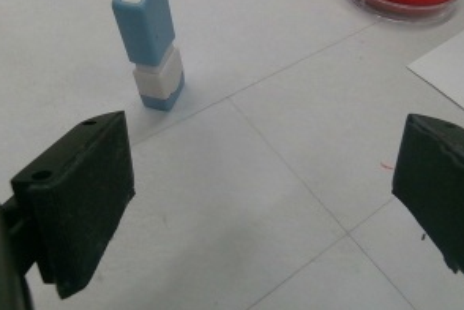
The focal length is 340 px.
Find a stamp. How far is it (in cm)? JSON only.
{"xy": [150, 41], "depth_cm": 14.1}
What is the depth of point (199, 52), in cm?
19.9
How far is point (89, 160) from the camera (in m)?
0.08
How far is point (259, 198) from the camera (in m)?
0.15
